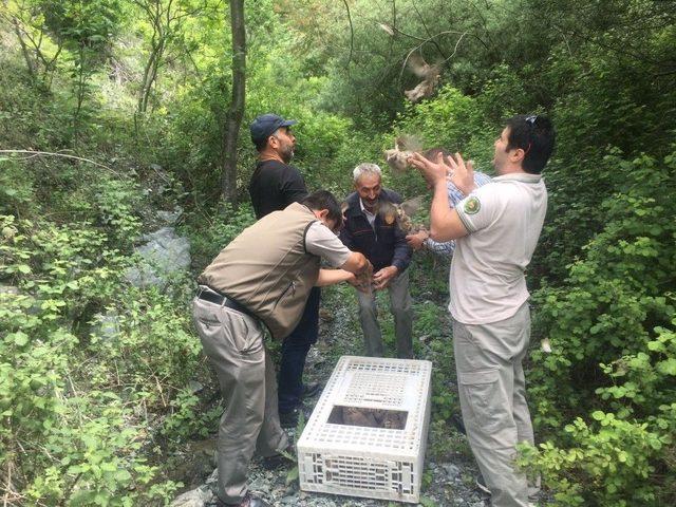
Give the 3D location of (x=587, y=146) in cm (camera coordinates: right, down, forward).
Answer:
(268, -115, 505)

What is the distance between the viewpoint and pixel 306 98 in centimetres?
1085

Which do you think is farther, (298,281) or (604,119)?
(604,119)

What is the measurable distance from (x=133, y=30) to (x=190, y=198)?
4.56 meters

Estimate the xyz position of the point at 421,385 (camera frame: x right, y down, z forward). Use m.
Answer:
(0.55, 0.86, 3.06)

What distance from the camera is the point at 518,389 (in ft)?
8.57

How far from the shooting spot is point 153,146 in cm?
668

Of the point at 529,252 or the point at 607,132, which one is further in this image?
the point at 607,132

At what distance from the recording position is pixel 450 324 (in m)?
4.57

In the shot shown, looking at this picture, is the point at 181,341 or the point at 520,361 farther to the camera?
the point at 181,341

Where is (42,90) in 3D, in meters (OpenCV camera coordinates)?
(-3.91, -2.16, 6.22)

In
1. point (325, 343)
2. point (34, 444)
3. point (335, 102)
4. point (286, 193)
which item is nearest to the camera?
point (34, 444)

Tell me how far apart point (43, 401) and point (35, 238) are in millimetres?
1924

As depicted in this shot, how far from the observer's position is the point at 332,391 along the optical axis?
305 centimetres

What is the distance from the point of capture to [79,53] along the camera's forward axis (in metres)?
5.46

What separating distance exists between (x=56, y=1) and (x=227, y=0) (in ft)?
6.65

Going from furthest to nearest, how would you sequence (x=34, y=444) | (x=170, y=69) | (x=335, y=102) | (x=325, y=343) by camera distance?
1. (x=335, y=102)
2. (x=170, y=69)
3. (x=325, y=343)
4. (x=34, y=444)

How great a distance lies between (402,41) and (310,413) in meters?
9.20

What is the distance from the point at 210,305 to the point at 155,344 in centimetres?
114

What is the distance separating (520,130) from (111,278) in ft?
11.0

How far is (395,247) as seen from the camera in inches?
146

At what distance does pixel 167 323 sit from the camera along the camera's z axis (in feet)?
11.4

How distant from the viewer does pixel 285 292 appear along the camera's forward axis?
8.95ft
